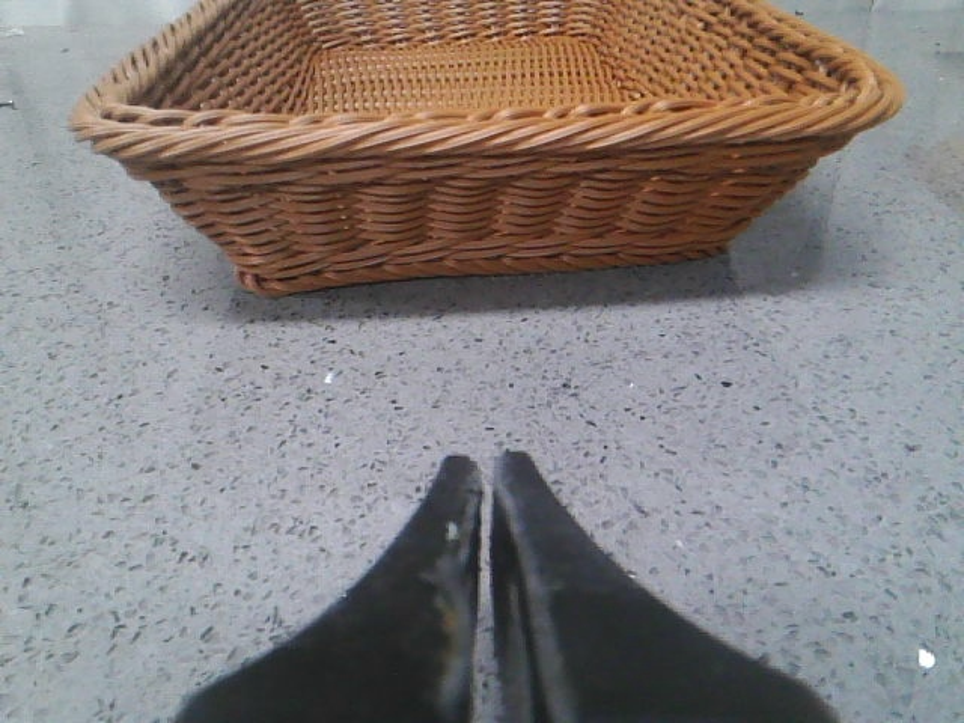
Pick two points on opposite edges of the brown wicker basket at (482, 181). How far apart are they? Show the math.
True span ≈ 20.4 cm
Edges: (94, 147), (841, 147)
Span in pixels = 841 - 94 = 747 px
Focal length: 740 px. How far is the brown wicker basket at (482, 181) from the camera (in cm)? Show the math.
Distance from the camera = focal length × true span / span in pixels = 740 × 20.4 / 747 = 20.2 cm
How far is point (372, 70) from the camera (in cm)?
42.9
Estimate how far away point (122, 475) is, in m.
0.186
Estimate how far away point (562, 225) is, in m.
0.239
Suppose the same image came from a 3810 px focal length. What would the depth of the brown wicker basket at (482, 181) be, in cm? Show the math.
Distance from the camera = focal length × true span / span in pixels = 3810 × 20.4 / 747 = 104.0 cm
